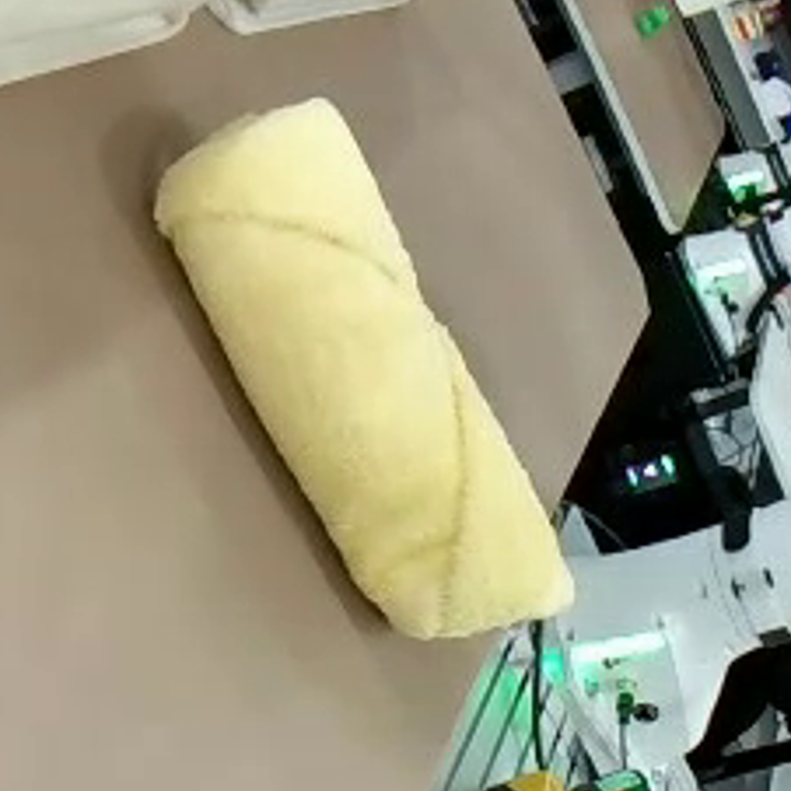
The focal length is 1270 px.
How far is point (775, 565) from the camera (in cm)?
100.2
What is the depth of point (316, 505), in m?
0.481
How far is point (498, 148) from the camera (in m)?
0.848
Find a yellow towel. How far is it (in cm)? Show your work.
Position in the image: (362, 365)
Endpoints: (227, 128), (487, 632)
Size in pixels = √((487 − 227)² + (632 − 128)²) = 567 px
Actual size ≈ 21.4 cm
Depth = focal length × actual size / size in pixels = 1270 × 21.4 / 567 = 47.9 cm
